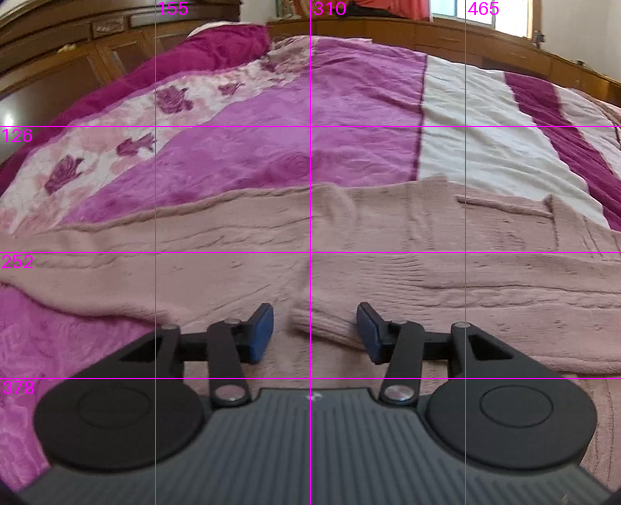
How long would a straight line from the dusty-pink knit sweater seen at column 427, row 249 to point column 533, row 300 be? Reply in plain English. Taking depth into account, the dusty-pink knit sweater seen at column 427, row 249 and point column 533, row 300 are 9.9 cm apart.
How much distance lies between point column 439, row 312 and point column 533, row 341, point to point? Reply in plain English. Point column 439, row 312 and point column 533, row 341 are 7.4 cm apart.
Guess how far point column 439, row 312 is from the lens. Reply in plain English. The range from the camera to point column 439, row 312 is 17.3 cm.
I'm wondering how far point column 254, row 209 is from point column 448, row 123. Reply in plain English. A straight line from point column 448, row 123 to point column 254, row 209 would be 39.7 cm long.
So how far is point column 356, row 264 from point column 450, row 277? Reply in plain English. The estimated distance from point column 450, row 277 to point column 356, row 264 is 7.2 cm.
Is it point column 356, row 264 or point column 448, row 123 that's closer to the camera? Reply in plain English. In the comparison between point column 356, row 264 and point column 448, row 123, the closer to the camera is point column 356, row 264.
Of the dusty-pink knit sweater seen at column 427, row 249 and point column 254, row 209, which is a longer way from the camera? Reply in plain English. For the dusty-pink knit sweater seen at column 427, row 249 versus point column 254, row 209, the deeper object is point column 254, row 209.
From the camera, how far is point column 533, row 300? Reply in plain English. Along the camera's viewing axis, point column 533, row 300 is 16.8 cm out.
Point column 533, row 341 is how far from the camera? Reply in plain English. Along the camera's viewing axis, point column 533, row 341 is 14.2 cm out.
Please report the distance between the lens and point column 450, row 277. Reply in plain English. From the look of it, point column 450, row 277 is 19.5 cm from the camera.
